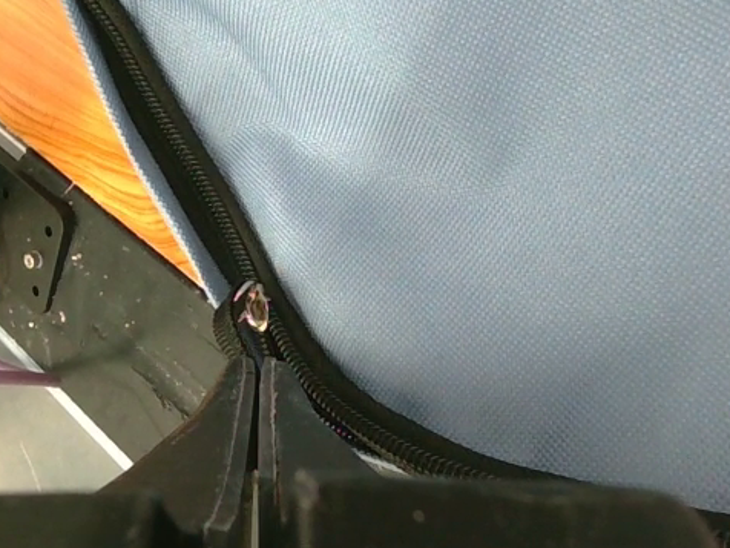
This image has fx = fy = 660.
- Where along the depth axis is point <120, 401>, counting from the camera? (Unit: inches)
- About 13.3 inches from the camera.
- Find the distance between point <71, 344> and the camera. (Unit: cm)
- Depth: 34.9 centimetres.
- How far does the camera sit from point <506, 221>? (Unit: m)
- 0.196 metres, roughly.
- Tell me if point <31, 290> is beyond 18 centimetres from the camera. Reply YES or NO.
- YES
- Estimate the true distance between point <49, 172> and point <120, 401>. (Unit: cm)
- roughly 12.9 centimetres
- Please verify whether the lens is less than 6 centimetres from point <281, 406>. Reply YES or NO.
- NO
